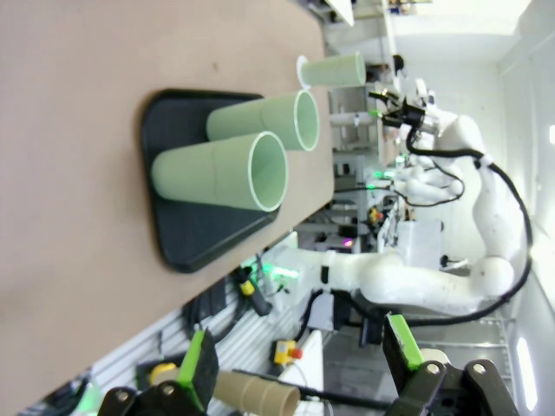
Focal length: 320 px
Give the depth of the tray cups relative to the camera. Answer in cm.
32.0 centimetres.
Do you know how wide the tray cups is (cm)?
7.1 centimetres.
